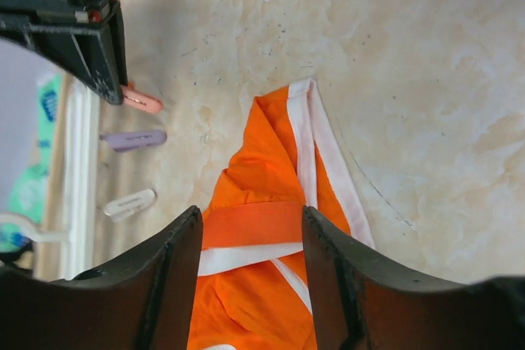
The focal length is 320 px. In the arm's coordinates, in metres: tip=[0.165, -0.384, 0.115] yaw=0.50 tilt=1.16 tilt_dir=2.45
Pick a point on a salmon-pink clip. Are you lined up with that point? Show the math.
Salmon-pink clip: at (138, 100)
Where the gripper would land, going straight down: (342, 216)
Gap right in the picture ≈ -0.187 m
Gap up in the picture ≈ 0.117 m
Picture right, in the arm's axes = (cos(yaw), sin(yaw)) = (cos(0.50), sin(0.50)) = (0.878, 0.479)
Picture up, in the arm's axes = (-sin(yaw), cos(yaw)) = (-0.479, 0.878)
Move = gap right × picture right + gap up × picture up = -0.187 × (0.878, 0.479) + 0.117 × (-0.479, 0.878) = (-0.220, 0.013) m
Goal = tip + move = (0.165, -0.384) + (-0.220, 0.013) = (-0.055, -0.371) m
Length of the move = √((-0.220)² + 0.013²) = 0.220 m
Lined up (within 0.02 m)? 0.220 ≥ 0.02, so no
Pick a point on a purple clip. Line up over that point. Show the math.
Purple clip: at (123, 141)
Where the gripper would land, going straight down: (342, 216)
Gap right in the picture ≈ -0.211 m
Gap up in the picture ≈ 0.079 m
Picture right, in the arm's axes = (cos(yaw), sin(yaw)) = (cos(0.50), sin(0.50)) = (0.878, 0.479)
Picture up, in the arm's axes = (-sin(yaw), cos(yaw)) = (-0.479, 0.878)
Move = gap right × picture right + gap up × picture up = -0.211 × (0.878, 0.479) + 0.079 × (-0.479, 0.878) = (-0.223, -0.032) m
Goal = tip + move = (0.165, -0.384) + (-0.223, -0.032) = (-0.058, -0.416) m
Length of the move = √((-0.223)² + (-0.032)²) = 0.225 m
Lined up before the move (within 0.02 m)? 0.225 ≥ 0.02, so no
